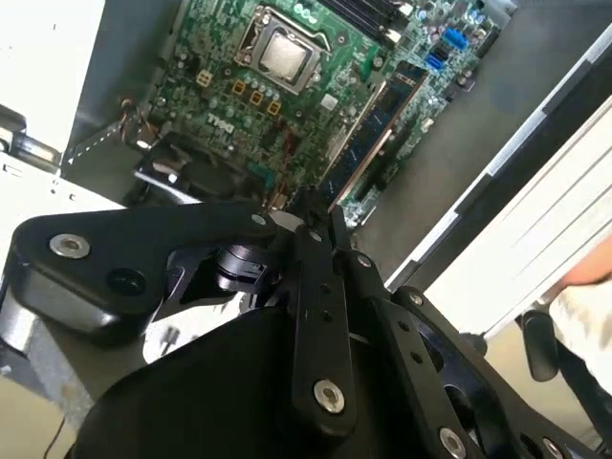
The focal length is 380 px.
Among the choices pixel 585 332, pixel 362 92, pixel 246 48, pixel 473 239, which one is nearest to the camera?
pixel 473 239

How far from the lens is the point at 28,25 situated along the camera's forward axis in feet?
0.651

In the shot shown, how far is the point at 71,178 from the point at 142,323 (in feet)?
0.685

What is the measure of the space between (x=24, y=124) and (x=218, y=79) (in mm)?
170

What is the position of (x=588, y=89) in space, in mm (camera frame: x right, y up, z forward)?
(160, 79, 211)

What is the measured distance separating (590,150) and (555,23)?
0.656 ft

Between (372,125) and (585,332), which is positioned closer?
(372,125)

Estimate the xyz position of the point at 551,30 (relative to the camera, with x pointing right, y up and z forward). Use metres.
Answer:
(0.179, 0.145, 0.273)

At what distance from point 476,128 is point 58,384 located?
32.2cm

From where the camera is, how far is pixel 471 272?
48.8 centimetres

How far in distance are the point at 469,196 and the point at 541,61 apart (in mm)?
116

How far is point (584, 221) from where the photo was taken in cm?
46.3

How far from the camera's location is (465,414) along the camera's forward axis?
0.089 m

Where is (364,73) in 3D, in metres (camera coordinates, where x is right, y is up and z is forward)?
(0.055, 0.144, 0.349)

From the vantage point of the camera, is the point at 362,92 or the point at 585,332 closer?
the point at 362,92

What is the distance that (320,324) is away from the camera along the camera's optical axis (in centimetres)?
7.9

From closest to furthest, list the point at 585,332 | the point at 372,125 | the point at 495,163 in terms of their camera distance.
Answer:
the point at 372,125 < the point at 495,163 < the point at 585,332

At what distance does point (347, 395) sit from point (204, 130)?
1.146ft

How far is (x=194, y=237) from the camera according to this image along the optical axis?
88mm

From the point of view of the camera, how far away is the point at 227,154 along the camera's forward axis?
1.264 feet

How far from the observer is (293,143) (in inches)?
15.04

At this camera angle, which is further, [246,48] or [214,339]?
[246,48]

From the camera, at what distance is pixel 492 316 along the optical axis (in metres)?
0.536
